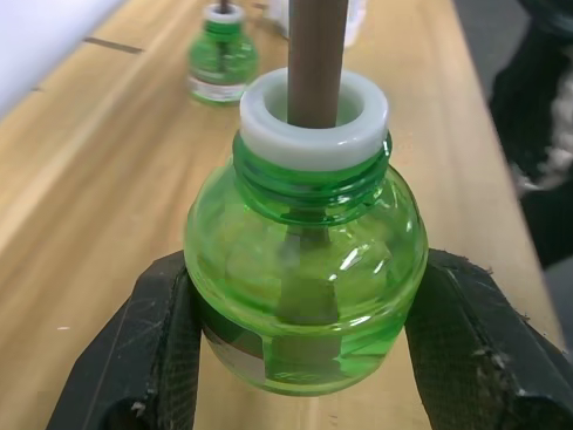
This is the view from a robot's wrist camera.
What depth does the camera see pixel x=382, y=350 at? A rough figure will do. Tell me briefly.
About 83 millimetres.
What is the range offset of pixel x=178, y=190 behind pixel x=375, y=90? A rough figure will do. Tell me briefly.
Looks like 160 millimetres.
depth of pixel x=142, y=279
A rough figure will do. Answer in a sentence.
Pixel x=142, y=279 sits about 78 millimetres away.
Judging from the image, how far is the green liquid bottle at x=305, y=281 from pixel x=206, y=20? A rough figure will do. Tell me briefly.
Straight line: 240 millimetres.
